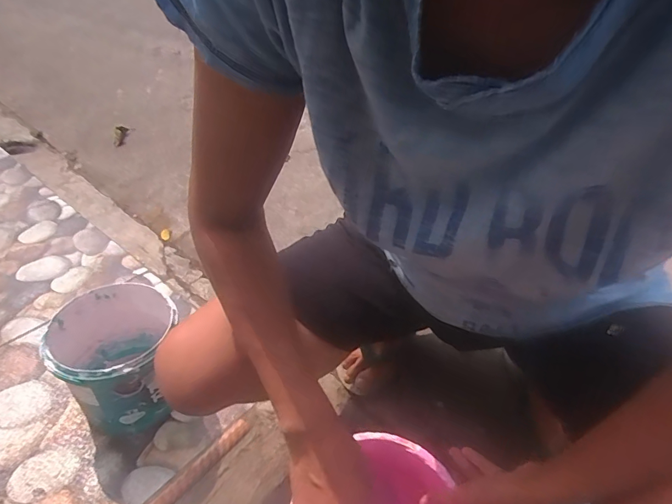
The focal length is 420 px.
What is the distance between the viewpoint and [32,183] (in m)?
1.125

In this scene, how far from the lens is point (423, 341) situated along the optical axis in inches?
28.79

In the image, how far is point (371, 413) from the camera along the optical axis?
67.6 cm

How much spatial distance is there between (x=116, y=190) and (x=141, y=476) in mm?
791

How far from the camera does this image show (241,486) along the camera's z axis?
0.605 m

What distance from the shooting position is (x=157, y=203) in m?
1.062

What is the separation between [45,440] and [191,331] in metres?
0.355

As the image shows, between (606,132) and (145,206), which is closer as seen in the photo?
(606,132)

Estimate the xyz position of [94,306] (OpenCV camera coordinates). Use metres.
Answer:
(-0.359, 0.080, 0.629)

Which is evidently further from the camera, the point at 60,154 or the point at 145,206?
the point at 60,154

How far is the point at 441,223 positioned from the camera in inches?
10.73

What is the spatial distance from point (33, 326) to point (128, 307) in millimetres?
245

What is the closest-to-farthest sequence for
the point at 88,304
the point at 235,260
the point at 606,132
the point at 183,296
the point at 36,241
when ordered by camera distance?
the point at 606,132 → the point at 235,260 → the point at 88,304 → the point at 183,296 → the point at 36,241

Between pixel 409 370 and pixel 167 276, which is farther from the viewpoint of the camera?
pixel 167 276

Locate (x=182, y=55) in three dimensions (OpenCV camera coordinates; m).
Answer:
(-0.604, -0.772, 1.659)

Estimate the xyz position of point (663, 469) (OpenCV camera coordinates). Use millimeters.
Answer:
(230, 153, 297)

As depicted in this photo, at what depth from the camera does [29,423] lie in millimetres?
624

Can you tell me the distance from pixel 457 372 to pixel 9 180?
1211 mm

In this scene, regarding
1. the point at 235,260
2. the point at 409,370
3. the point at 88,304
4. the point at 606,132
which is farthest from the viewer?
the point at 409,370

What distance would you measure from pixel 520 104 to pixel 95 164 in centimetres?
127.9

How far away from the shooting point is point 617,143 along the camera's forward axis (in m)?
0.183

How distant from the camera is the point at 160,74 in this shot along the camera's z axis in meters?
1.571

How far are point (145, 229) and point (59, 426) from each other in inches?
20.09
